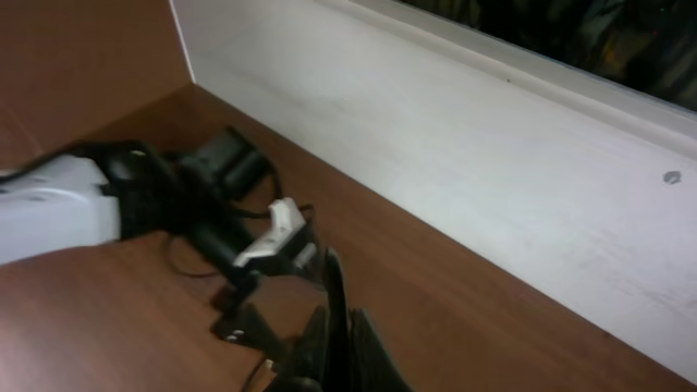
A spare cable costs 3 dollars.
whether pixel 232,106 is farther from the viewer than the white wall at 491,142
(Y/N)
Y
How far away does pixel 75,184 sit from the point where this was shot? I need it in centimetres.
25.9 cm
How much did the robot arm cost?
Can't tell from the photo.
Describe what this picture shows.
A black and white robot arm, blurred in places, reaches over a brown wooden surface beside a low white wall, with dark gripper fingers at the bottom edge.
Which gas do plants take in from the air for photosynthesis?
Carbon dioxide
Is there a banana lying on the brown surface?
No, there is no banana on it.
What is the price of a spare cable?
A spare cable costs 3 dollars.
